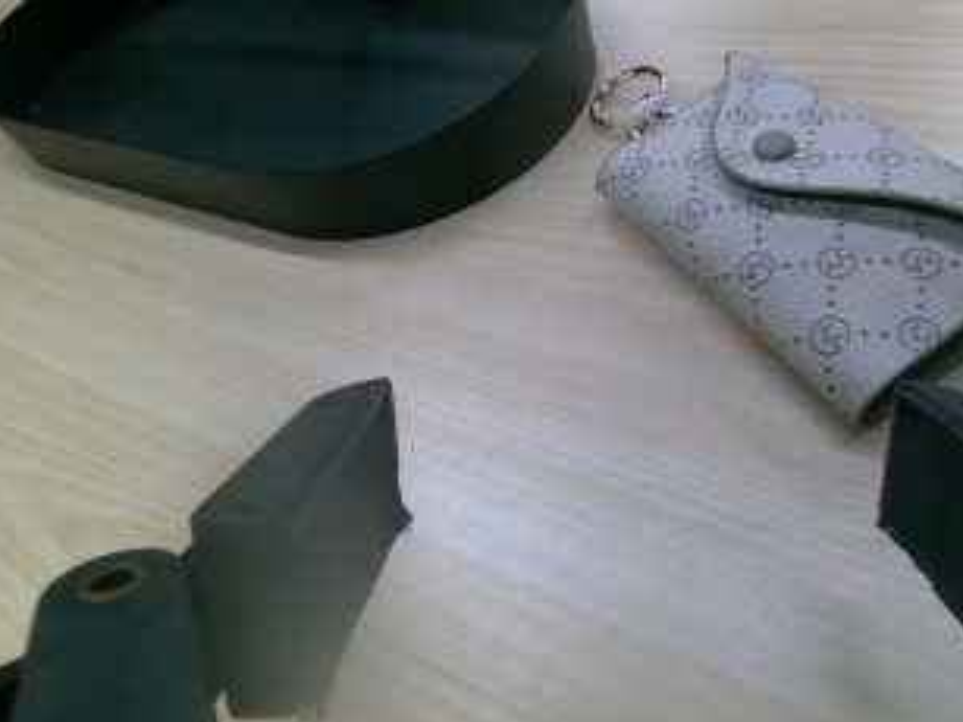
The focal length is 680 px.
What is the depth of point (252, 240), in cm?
23.7
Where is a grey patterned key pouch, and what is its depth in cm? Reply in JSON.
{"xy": [870, 255], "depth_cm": 15.3}
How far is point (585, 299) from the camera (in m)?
0.191
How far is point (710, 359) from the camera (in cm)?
17.2
